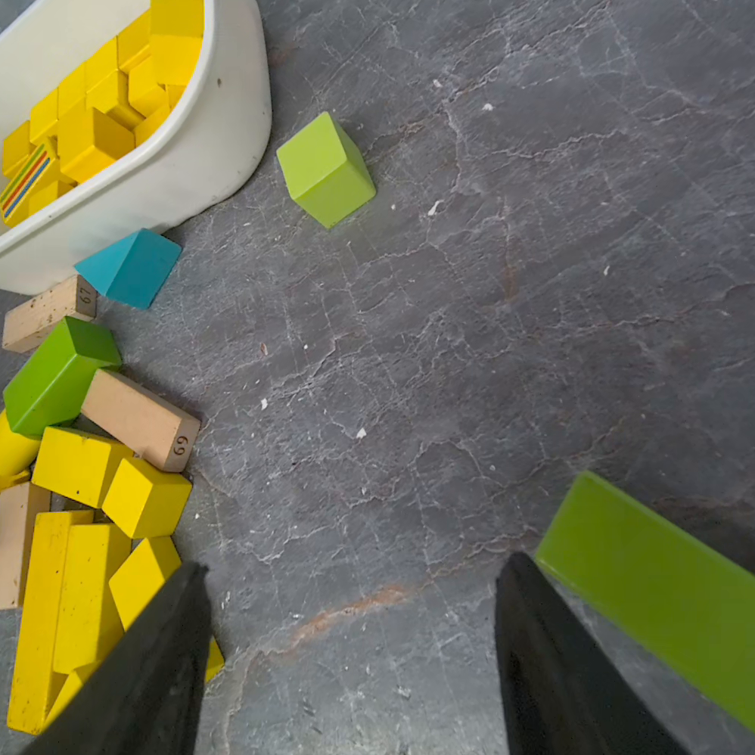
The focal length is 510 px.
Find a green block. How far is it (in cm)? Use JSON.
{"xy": [713, 621], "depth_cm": 12.3}
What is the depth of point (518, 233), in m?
0.202
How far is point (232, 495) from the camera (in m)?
0.236
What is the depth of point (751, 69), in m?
0.176
